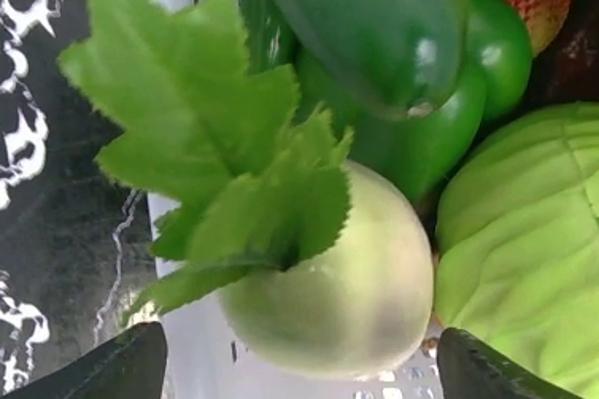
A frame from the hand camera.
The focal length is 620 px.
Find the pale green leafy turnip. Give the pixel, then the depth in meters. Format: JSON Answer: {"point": [332, 285], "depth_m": 0.13}
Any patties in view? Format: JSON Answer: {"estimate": false}
